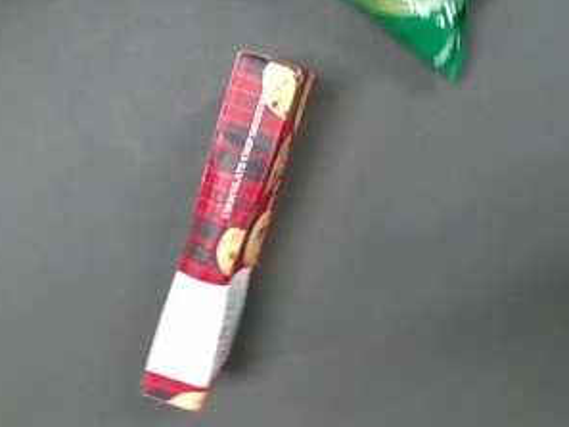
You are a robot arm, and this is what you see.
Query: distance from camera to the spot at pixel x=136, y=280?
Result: Roughly 0.572 metres
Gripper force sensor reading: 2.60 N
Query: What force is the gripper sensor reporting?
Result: The gripper sensor is reporting 2.60 N.
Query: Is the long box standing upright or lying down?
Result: It is lying down.
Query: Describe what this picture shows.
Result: A long red plaid box of chocolate chip cookies lies on a plain dark grey surface, with part of a shiny green packet showing at the top edge.
